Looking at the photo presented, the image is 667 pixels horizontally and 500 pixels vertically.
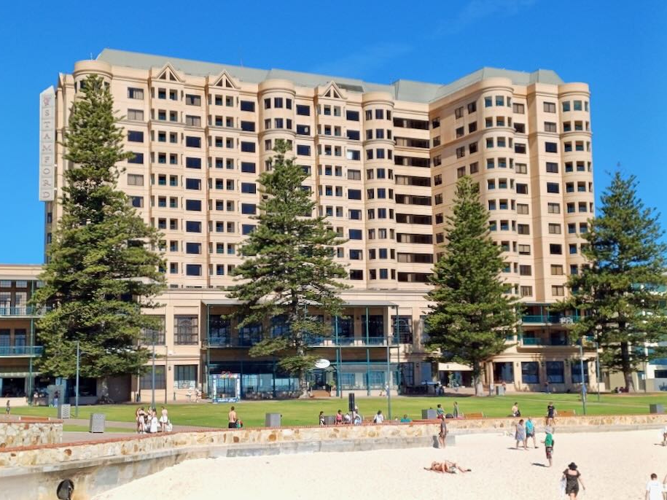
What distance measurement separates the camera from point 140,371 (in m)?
71.8

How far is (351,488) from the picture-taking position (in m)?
35.7

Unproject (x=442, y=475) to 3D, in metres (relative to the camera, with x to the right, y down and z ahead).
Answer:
(4.67, 9.69, 38.39)

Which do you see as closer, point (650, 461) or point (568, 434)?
point (650, 461)

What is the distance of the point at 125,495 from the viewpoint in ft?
110

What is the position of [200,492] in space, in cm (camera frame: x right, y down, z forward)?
(-517, 945, 3483)

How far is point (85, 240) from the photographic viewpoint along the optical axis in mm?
69882

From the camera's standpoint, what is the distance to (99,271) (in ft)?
227

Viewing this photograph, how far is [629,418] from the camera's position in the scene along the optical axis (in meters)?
55.2

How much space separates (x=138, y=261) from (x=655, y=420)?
39.8m

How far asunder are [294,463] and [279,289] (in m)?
38.4

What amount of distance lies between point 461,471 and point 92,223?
43.3 meters

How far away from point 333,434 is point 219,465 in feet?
23.7

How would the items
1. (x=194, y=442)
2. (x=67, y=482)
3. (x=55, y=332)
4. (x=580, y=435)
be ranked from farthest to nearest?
1. (x=55, y=332)
2. (x=580, y=435)
3. (x=194, y=442)
4. (x=67, y=482)

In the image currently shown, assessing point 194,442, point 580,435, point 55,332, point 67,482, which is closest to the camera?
point 67,482

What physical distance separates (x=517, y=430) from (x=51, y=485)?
79.7 feet

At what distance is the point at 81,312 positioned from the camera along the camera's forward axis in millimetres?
68570

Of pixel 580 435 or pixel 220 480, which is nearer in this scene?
pixel 220 480

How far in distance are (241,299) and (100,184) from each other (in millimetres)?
15576

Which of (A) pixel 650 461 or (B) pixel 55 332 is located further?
(B) pixel 55 332

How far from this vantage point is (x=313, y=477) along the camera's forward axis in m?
37.5

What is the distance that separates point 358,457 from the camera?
4275 cm

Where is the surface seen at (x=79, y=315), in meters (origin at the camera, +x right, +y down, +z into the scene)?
(-19.70, 5.05, 69.13)
